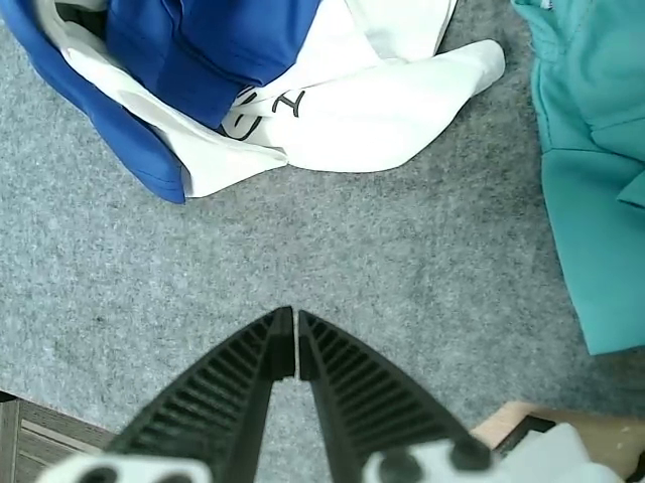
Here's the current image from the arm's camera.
Query: What distance is the blue shirt at pixel <203, 51> from the camera at in inches? No need to be exact. Just the number.
Result: 10
Query: What distance is the surface at <67, 398> from the camera at in inches? No need to be exact. Just the number.
Result: 13
Query: Tell me the distance between the camera and the surface at <356, 153>. (Unit: inches) No need to be exact. Just the number.
Result: 9
